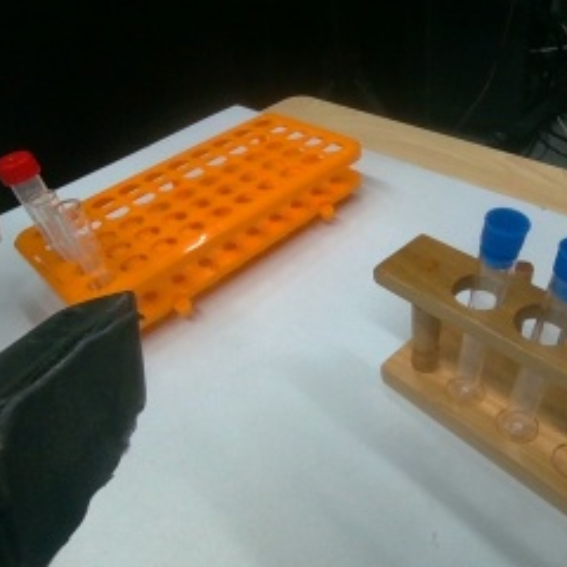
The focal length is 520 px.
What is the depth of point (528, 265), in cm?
24.4
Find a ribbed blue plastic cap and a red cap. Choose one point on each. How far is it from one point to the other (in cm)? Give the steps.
Ribbed blue plastic cap: pixel (504, 225), depth ≈ 18.3 cm
Red cap: pixel (15, 166), depth ≈ 28.5 cm
Gap across the image ≈ 24.4 cm
Depth gap = 28.5 - 18.3 = 10.2 cm
Straight-line distance = √(gap across the image² + depth gap²) = √(24.4² + 10.2²) = 26.4 cm
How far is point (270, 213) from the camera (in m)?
0.364
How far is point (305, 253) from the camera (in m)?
0.387
